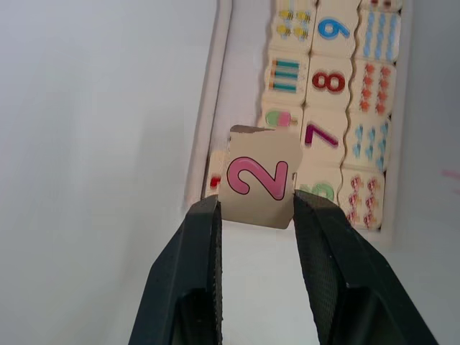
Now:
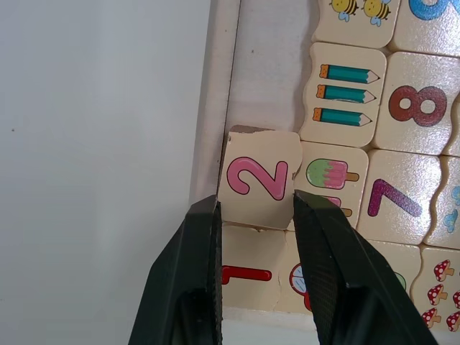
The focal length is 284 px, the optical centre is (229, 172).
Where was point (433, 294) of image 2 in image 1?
[352, 201]
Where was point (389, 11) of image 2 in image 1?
[308, 35]
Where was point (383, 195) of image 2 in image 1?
[313, 133]
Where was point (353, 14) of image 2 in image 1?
[288, 35]
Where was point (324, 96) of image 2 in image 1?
[275, 76]
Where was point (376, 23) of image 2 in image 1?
[301, 40]
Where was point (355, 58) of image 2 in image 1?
[291, 57]
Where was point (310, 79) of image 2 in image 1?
[267, 67]
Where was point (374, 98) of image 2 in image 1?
[303, 78]
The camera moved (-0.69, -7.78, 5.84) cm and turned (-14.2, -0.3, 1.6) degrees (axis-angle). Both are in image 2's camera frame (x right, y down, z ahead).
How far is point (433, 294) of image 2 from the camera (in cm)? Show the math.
Same point in image 1: (352, 201)
Lens distortion: small
With the camera's turn undone = (352, 201) rotated by (14.2, 0.3, -1.6) degrees = (354, 127)
Parallax in y = 127 - 294 = -167 px
Pixels from centre = 127 - 172 = -45 px
Depth = (focal length * move down - pixels from centre * move ahead) / parallax = (284 * (-7.78) - (-45) * 5.84) / (-167) = (-2209.52 - (-262.8)) / (-167) = -1946.72 / (-167) = 11.7 cm
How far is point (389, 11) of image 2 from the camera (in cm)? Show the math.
Same point in image 1: (308, 35)
Lens distortion: small
With the camera's turn undone = (308, 35) rotated by (14.2, 0.3, -1.6) degrees = (318, -69)
Parallax in y = -69 - 11 = -80 px
Pixels from centre = -69 - 172 = -241 px
Depth = (focal length * move down - pixels from centre * move ahead) / parallax = (284 * (-7.78) - (-241) * 5.84) / (-80) = (-2209.52 - (-1407.44)) / (-80) = -802.08 / (-80) = 10.0 cm
